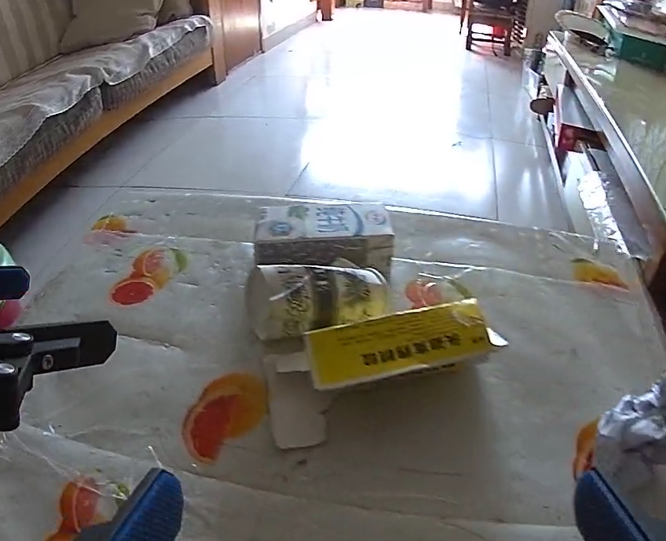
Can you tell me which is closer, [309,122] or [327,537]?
[327,537]

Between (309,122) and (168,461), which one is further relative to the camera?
(309,122)

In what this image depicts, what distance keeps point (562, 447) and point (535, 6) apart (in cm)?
310.1

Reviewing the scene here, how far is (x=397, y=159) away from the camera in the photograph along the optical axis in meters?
1.542

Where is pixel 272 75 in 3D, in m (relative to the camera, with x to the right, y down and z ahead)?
(-0.326, -1.011, 2.350)

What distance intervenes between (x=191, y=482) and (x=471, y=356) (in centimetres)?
17.8

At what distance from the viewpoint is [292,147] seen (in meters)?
1.621

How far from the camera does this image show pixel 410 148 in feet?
5.274

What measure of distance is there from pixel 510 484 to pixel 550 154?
162.6 cm

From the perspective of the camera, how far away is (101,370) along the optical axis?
32.1cm

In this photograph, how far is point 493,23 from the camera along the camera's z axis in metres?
2.742

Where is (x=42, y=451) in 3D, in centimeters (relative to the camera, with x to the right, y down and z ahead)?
(-19.9, 11.3, 26.5)

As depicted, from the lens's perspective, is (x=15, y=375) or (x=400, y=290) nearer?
(x=15, y=375)

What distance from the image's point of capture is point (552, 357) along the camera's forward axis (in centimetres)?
31.3

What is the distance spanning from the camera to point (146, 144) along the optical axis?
1746mm

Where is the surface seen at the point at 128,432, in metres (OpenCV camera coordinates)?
(-0.134, 0.100, 0.280)

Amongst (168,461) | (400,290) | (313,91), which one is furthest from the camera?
(313,91)

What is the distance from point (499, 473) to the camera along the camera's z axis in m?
0.248

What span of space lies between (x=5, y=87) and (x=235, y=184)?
107.2cm

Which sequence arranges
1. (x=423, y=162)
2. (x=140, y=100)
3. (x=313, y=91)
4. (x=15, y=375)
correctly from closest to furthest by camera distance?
(x=15, y=375) < (x=423, y=162) < (x=140, y=100) < (x=313, y=91)

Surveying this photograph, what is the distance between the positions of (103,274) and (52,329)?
284 millimetres

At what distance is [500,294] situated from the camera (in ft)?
1.202

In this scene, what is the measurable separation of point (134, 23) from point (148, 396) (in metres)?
1.962
